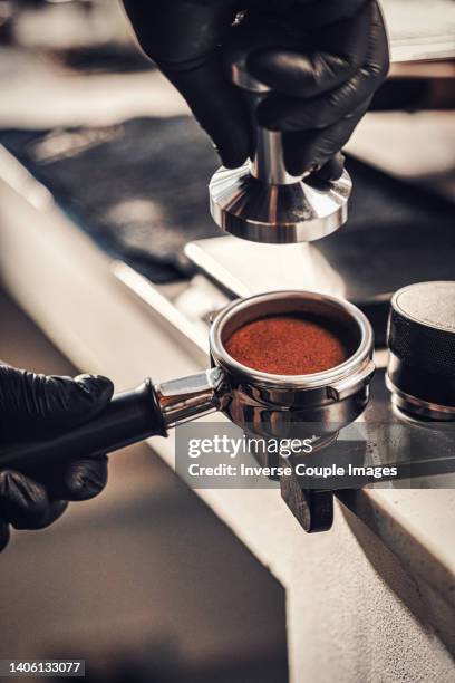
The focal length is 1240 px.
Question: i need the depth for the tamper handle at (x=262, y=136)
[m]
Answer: 0.497 m

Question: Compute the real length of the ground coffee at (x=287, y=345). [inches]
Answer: 2.1 in

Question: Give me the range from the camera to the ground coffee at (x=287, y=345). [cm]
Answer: 54.3 cm

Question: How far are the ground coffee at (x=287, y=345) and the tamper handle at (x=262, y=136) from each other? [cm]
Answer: 9.6 cm

